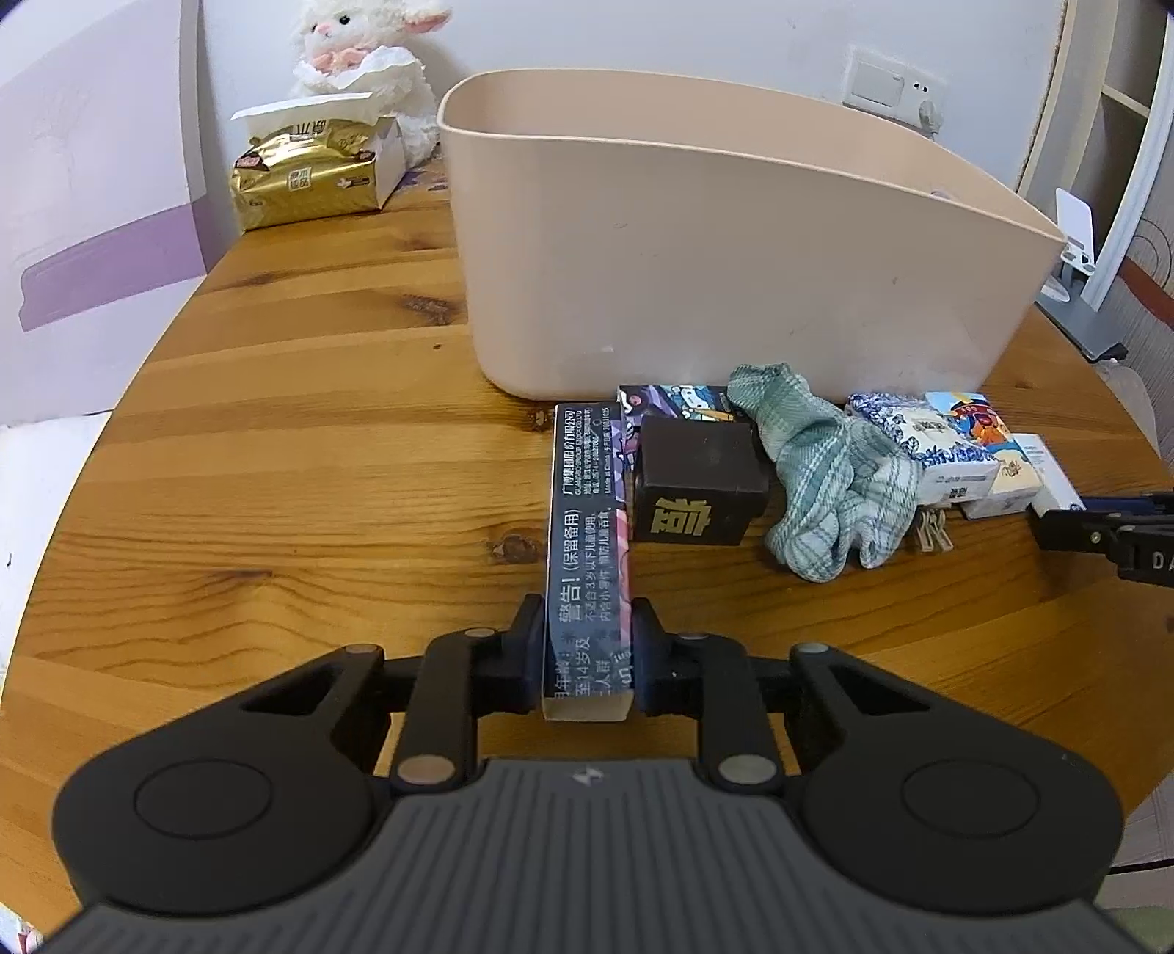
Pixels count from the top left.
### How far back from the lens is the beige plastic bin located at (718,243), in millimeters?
Estimated at 164 millimeters.

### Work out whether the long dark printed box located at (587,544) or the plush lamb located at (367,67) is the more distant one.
The plush lamb lies farther out.

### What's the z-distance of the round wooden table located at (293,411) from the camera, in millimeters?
It's roughly 231 millimeters from the lens.

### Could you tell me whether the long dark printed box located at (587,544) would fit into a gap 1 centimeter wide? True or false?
False

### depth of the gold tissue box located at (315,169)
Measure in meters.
The gold tissue box located at (315,169) sits about 0.35 meters away.

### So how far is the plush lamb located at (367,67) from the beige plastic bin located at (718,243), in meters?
Close to 0.43 meters.

